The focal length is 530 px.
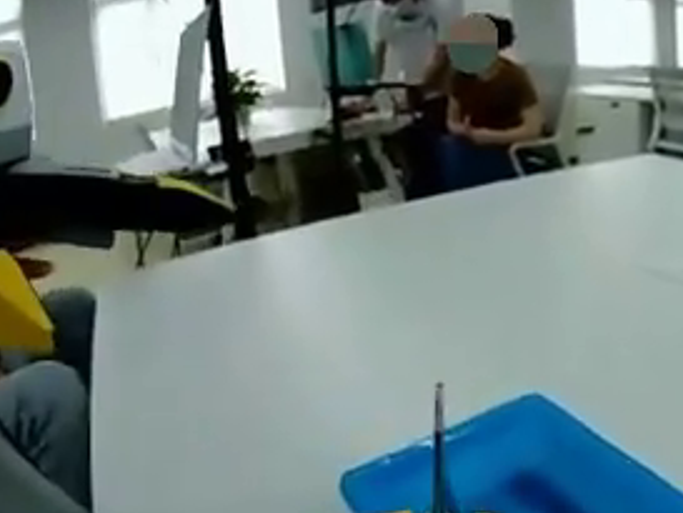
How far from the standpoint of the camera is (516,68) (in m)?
2.052

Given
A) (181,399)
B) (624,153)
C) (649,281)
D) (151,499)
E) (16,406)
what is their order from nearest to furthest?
(151,499) < (181,399) < (649,281) < (16,406) < (624,153)

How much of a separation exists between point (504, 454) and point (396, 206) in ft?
2.022

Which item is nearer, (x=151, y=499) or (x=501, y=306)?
(x=151, y=499)

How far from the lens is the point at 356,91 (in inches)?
76.53

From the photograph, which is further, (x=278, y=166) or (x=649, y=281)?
(x=278, y=166)

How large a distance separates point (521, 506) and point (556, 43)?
4.286m

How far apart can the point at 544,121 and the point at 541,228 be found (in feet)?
5.421

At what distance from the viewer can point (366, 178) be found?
2.621 metres

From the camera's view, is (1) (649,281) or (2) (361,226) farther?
(2) (361,226)

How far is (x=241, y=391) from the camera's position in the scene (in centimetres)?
40.6

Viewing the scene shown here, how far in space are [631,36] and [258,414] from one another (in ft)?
19.491

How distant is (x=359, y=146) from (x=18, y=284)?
2.336 metres

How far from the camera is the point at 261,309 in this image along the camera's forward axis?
54.7cm

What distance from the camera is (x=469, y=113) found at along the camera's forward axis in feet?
7.026

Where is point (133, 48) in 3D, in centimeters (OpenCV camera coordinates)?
(-173.2, -163.7, 379.8)

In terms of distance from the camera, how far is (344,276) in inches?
23.78

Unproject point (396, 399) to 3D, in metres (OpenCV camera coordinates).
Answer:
(0.038, 0.104, 0.372)

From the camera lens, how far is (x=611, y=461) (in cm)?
21.3

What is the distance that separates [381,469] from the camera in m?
0.238

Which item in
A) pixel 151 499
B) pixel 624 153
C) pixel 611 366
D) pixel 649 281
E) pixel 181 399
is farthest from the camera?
pixel 624 153

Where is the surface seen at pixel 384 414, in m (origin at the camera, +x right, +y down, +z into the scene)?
(0.028, 0.110, 0.356)

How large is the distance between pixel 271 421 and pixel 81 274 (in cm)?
314.6
